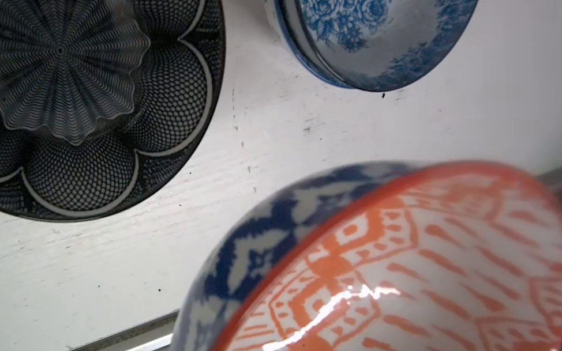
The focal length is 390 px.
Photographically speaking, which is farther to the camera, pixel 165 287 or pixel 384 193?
pixel 165 287

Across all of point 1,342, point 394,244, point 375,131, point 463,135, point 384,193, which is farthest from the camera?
point 463,135

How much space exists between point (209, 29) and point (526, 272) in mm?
118

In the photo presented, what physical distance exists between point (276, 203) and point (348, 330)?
0.079 meters

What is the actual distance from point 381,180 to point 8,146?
13.4 cm

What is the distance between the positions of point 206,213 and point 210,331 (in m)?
0.209

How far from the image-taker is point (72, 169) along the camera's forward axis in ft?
0.473

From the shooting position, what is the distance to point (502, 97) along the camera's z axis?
0.391 metres

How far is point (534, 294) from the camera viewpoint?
12.8 cm

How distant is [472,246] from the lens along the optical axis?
0.418 feet

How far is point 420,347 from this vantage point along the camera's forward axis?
150 mm

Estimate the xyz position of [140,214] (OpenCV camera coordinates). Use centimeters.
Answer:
(-9.6, 2.5, 25.0)

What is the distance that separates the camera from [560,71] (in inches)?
16.43

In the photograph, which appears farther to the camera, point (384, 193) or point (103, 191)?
point (103, 191)

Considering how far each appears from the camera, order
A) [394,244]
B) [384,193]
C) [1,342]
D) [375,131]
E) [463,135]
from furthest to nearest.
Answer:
[463,135] > [375,131] > [1,342] > [394,244] > [384,193]

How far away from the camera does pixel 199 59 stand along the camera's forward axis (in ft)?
0.481

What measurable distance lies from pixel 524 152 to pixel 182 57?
1.235 ft

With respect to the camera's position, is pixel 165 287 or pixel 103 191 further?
pixel 165 287

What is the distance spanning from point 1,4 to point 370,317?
17.9 centimetres

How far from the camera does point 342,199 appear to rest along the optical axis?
84mm

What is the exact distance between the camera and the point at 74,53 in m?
0.152

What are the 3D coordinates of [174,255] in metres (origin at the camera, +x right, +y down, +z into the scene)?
(-0.078, 0.054, 0.272)

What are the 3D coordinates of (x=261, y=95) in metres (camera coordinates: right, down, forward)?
(-0.016, -0.051, 0.274)
